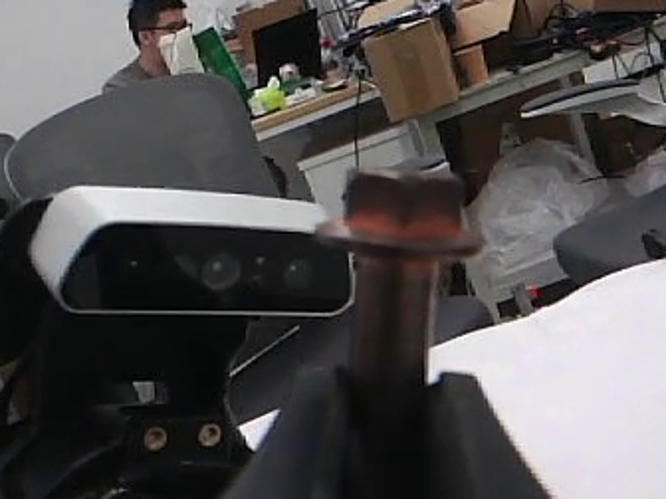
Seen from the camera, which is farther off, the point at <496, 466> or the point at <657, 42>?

point at <657, 42>

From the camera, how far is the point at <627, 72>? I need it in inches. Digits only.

77.8

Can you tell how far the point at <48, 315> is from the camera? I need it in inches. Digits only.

8.0

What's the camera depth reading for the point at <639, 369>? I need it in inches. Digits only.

21.5

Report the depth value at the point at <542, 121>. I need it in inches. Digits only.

93.5

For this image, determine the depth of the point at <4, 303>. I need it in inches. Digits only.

8.6

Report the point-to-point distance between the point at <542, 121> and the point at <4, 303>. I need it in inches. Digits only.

88.9

